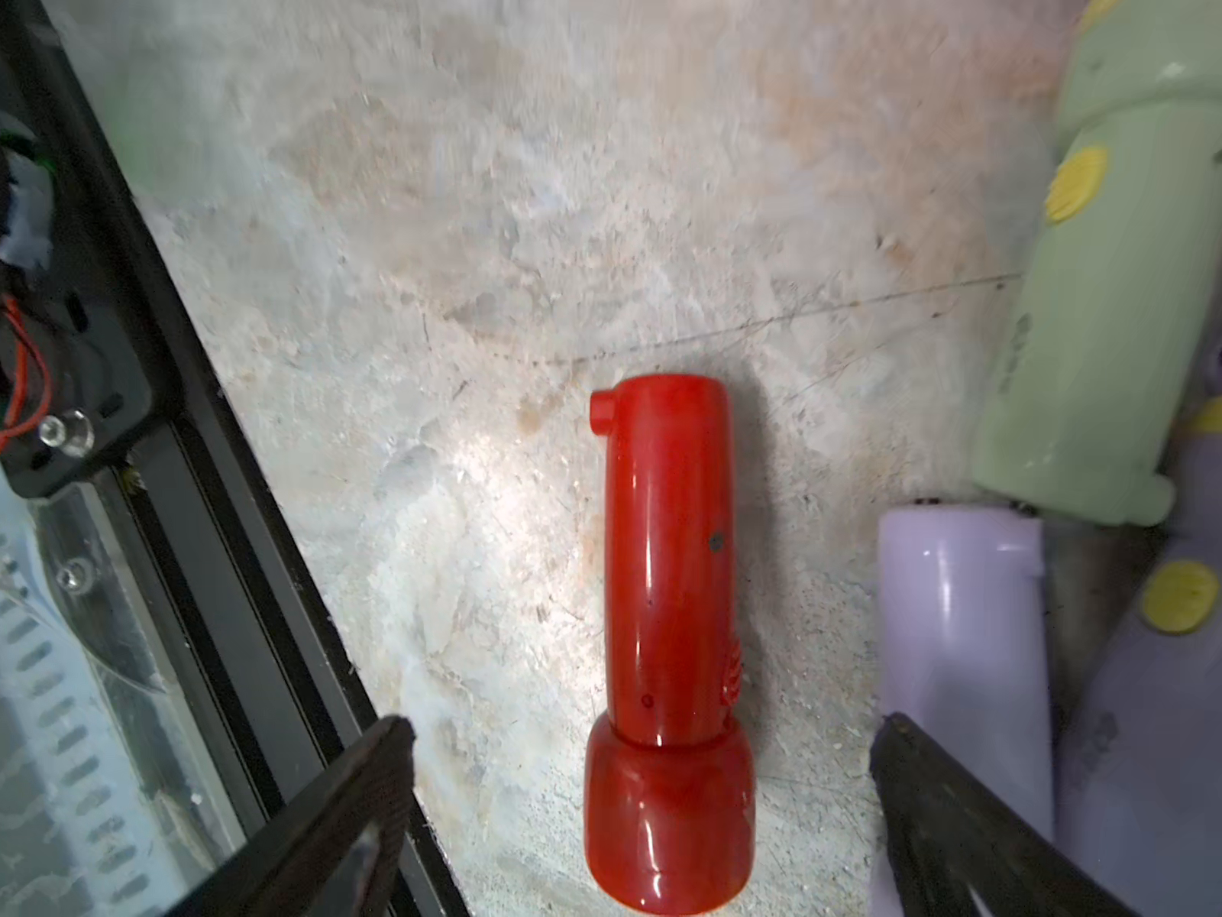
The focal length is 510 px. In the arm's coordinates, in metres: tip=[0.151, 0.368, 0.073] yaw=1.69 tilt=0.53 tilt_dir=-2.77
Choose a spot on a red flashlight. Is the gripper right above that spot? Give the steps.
Red flashlight: at (671, 769)
Going straight down, the gripper lands at: (652, 678)
Gap right in the picture ~ 0.005 m
Gap up in the picture ~ -0.020 m
Picture right, in the arm's axes = (cos(yaw), sin(yaw)) = (cos(1.69), sin(1.69)) = (-0.119, 0.993)
Picture up, in the arm's axes = (-sin(yaw), cos(yaw)) = (-0.993, -0.119)
Move = gap right * picture right + gap up * picture up = 0.005 * (-0.119, 0.993) + (-0.020) * (-0.993, -0.119) = (0.019, 0.007) m
New position = tip + move = (0.151, 0.368) + (0.019, 0.007) = (0.170, 0.375) m
Length of the move = sqrt(0.019**2 + 0.007**2) = 0.02025 m
Lined up (within 0.02 m)? 0.02025 >= 0.02, so no
